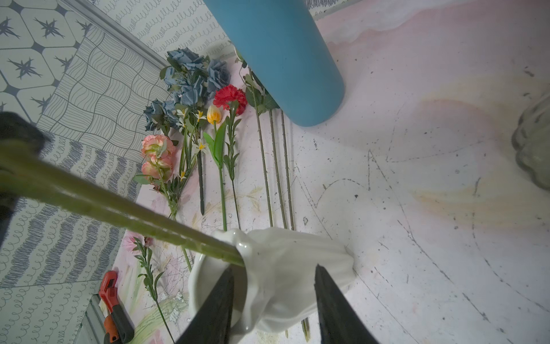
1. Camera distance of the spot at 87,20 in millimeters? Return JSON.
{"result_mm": 547}
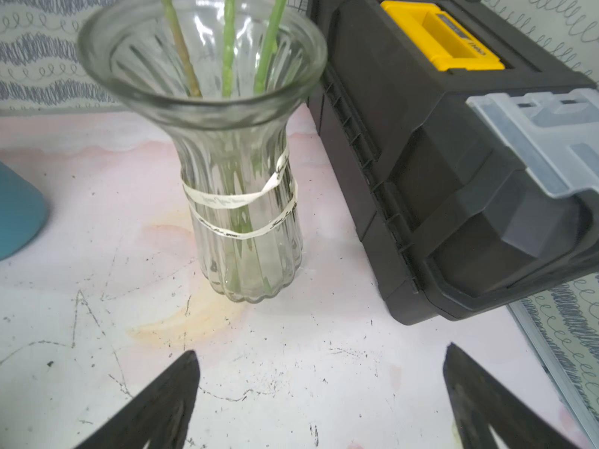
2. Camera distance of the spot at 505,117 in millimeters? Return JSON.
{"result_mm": 151}
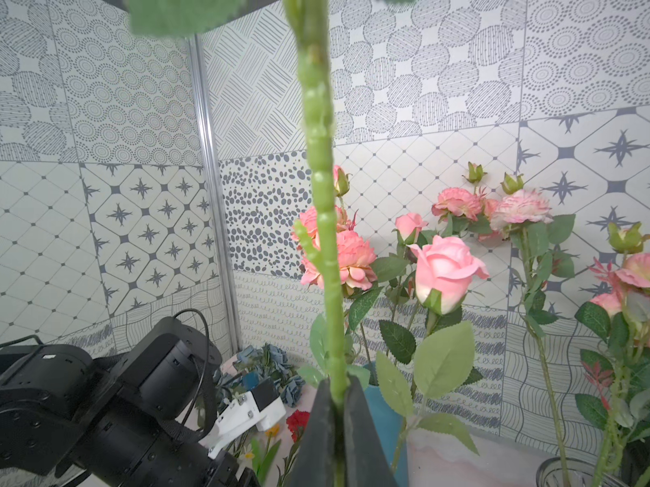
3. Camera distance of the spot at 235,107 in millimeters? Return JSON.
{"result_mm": 795}
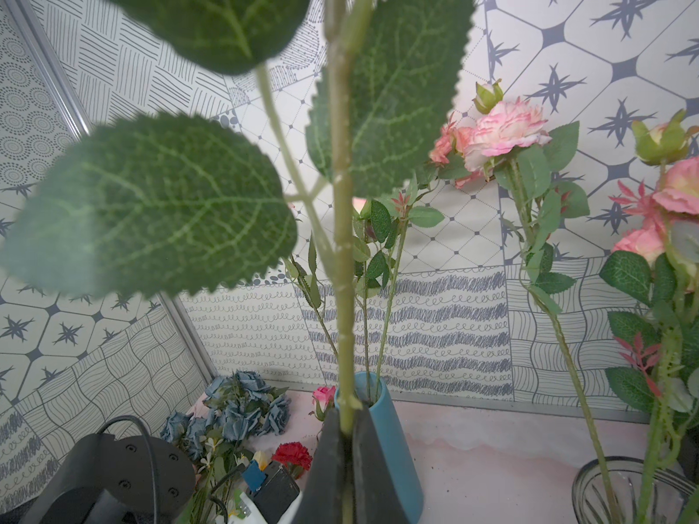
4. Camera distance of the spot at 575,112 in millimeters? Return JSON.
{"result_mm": 376}
